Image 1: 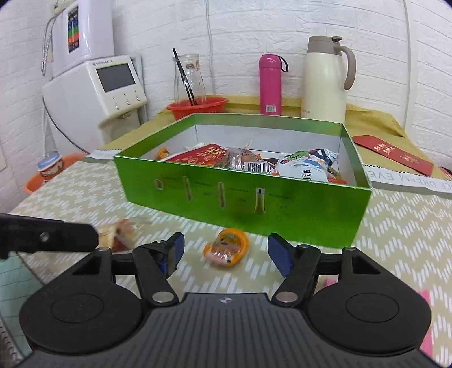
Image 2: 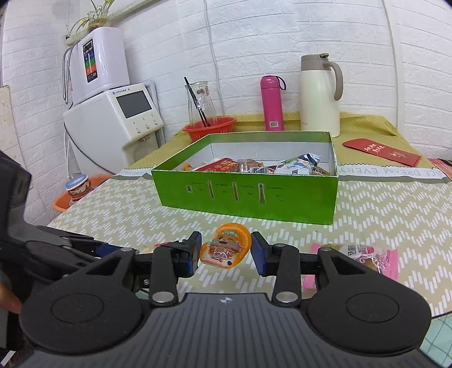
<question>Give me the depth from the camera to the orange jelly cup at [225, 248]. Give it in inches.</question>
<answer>about 5.3 inches</answer>
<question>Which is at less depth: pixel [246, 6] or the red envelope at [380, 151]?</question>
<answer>the red envelope at [380, 151]</answer>
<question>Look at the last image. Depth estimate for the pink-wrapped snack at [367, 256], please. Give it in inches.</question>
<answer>about 5.7 inches</answer>
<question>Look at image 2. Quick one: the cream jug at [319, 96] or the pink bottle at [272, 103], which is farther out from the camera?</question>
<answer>the pink bottle</answer>
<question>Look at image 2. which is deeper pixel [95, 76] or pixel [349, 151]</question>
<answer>pixel [95, 76]</answer>
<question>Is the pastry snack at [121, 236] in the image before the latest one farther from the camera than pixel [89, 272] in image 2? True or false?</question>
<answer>true</answer>
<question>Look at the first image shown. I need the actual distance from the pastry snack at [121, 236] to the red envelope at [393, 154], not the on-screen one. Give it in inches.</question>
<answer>about 20.1 inches</answer>
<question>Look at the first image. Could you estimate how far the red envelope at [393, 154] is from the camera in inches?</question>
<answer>about 13.9 inches</answer>
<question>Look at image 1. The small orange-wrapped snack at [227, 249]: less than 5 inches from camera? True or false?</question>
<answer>false</answer>
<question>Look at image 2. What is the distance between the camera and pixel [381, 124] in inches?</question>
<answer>about 21.5 inches</answer>
